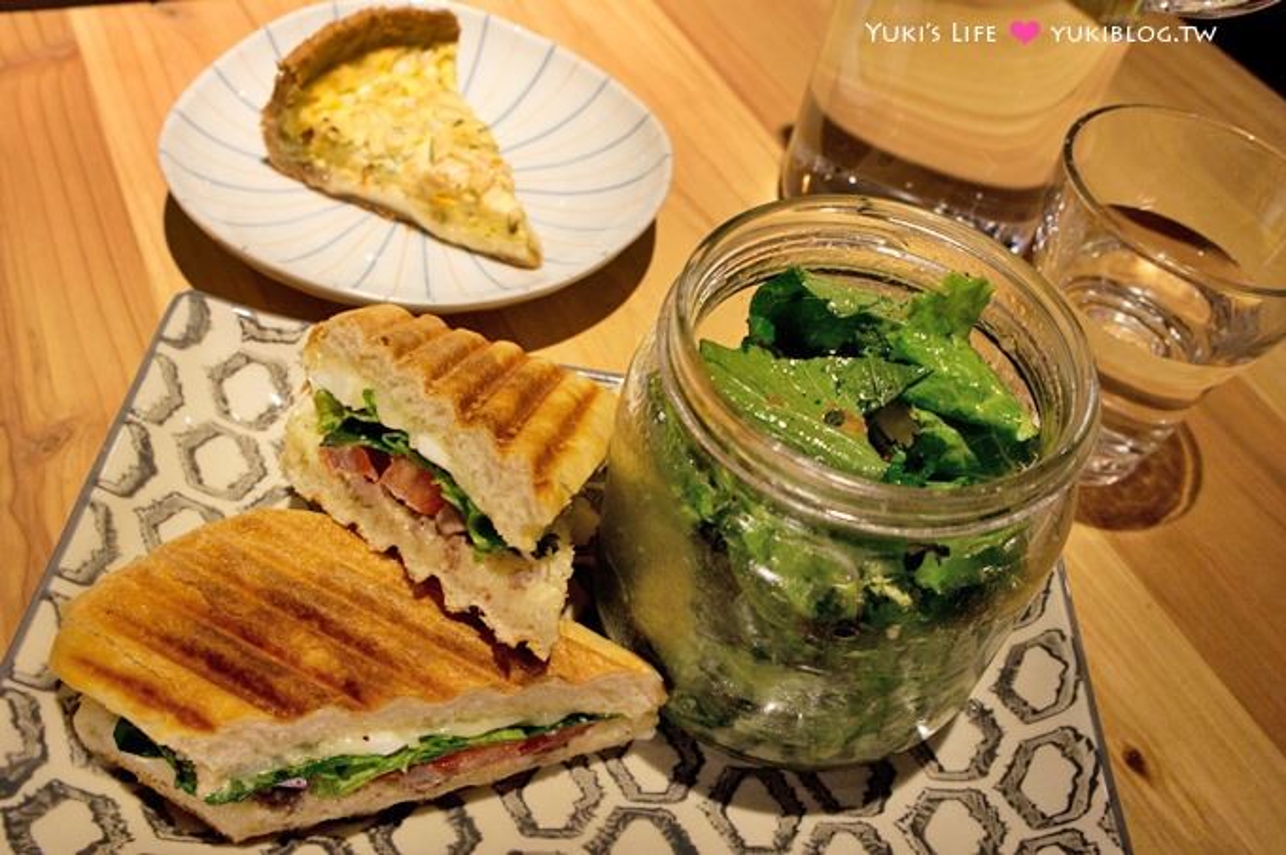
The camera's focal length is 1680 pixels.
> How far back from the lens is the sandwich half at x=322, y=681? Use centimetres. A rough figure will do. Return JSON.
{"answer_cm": 35}
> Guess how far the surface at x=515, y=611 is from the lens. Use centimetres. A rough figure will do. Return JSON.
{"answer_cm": 37}
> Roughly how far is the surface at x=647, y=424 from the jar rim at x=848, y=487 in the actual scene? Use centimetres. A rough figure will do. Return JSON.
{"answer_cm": 6}
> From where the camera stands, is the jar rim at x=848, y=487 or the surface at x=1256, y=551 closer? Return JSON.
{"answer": "jar rim at x=848, y=487"}
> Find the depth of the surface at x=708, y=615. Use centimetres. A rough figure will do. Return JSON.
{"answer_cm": 35}
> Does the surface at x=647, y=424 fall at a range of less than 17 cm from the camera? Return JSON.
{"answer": false}
